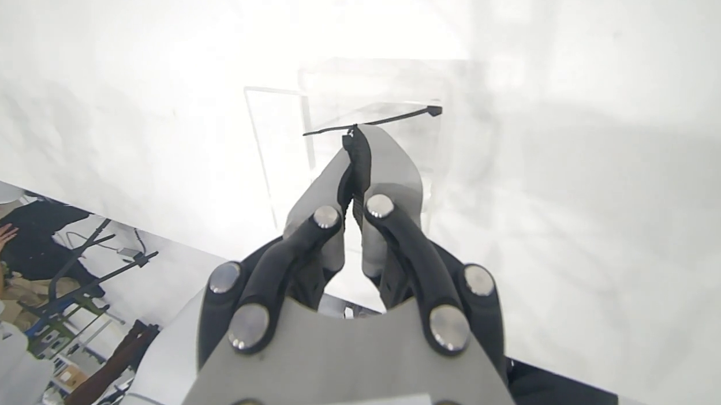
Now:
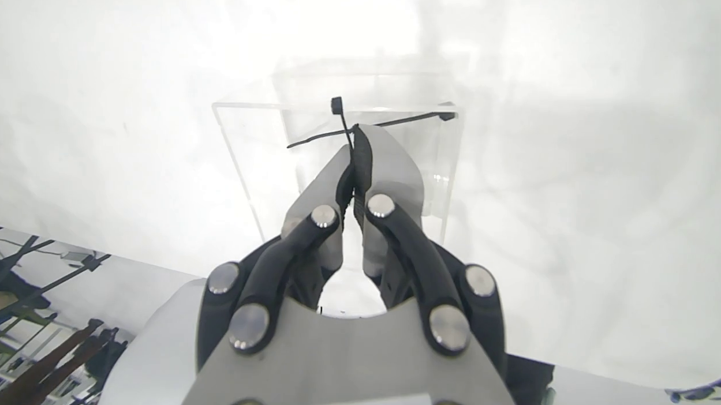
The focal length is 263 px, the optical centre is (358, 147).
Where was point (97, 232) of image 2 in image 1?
[145, 213]
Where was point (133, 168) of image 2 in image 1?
[179, 153]
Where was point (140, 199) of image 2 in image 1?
[182, 183]
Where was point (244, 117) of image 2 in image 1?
[269, 105]
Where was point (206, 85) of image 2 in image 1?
[240, 77]
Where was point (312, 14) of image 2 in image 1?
[326, 10]
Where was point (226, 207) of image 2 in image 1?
[252, 192]
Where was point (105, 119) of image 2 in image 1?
[161, 109]
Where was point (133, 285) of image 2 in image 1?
[173, 284]
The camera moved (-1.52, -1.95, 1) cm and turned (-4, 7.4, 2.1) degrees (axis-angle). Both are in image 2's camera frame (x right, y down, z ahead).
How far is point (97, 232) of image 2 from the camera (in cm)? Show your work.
In image 1: (145, 213)
Lens distortion: too large to triangulate
Depth by eye ~ 26.7 cm
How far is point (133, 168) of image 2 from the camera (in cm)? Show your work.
In image 1: (179, 153)
Lens distortion: too large to triangulate
Depth by eye ~ 19.8 cm
